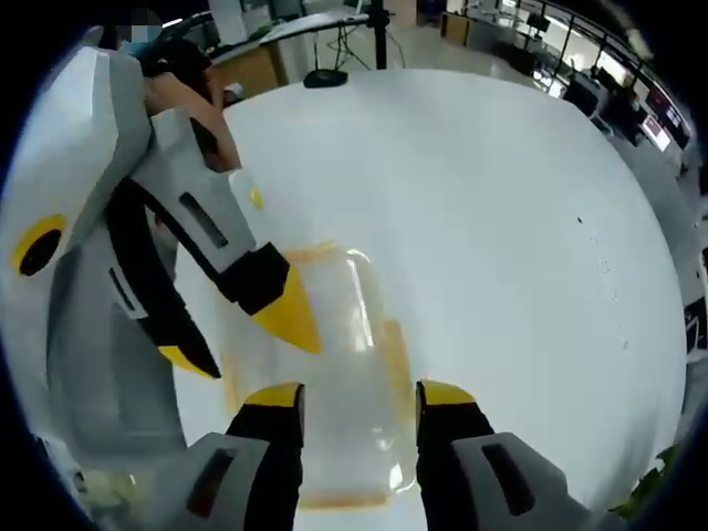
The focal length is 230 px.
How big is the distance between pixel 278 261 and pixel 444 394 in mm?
87

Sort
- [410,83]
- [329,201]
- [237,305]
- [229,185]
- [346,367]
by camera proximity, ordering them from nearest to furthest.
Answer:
[229,185] < [346,367] < [237,305] < [329,201] < [410,83]

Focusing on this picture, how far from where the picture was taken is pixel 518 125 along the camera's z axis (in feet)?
1.033

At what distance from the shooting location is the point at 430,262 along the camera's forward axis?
0.224 metres

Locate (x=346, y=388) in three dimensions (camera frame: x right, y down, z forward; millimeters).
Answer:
(-10, 103, 188)

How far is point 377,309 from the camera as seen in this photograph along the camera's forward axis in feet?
0.693

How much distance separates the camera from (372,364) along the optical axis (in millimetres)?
194

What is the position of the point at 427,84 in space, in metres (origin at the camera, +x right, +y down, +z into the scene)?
(0.152, -0.409, 0.372)

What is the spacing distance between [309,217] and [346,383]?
177 millimetres

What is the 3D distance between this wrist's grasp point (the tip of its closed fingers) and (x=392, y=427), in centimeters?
9.5

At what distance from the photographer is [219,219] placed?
70 mm

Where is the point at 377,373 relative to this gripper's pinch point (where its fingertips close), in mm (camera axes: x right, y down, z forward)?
(6, 33, 63)

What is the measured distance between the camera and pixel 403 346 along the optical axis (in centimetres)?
19.7

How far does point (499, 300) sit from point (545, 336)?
2.93 inches

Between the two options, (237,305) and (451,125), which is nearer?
(237,305)

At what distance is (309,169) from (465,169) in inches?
8.14

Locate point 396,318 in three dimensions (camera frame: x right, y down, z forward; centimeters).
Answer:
(3.5, 4.1, 20.7)

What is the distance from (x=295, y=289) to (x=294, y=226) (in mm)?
174

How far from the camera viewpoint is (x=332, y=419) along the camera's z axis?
178mm

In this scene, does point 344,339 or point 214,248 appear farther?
point 344,339

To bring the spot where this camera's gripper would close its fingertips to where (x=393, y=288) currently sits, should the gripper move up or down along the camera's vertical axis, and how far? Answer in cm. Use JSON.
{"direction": "up", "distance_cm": 4.1}

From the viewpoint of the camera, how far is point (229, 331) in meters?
0.213

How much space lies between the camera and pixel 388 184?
26.2 centimetres

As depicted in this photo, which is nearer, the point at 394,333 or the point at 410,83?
the point at 394,333

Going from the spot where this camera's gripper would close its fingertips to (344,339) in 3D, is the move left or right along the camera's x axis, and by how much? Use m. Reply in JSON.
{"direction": "left", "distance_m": 0.023}

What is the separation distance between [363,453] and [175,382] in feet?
0.748

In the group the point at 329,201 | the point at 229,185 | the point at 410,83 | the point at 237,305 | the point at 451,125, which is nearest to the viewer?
the point at 229,185
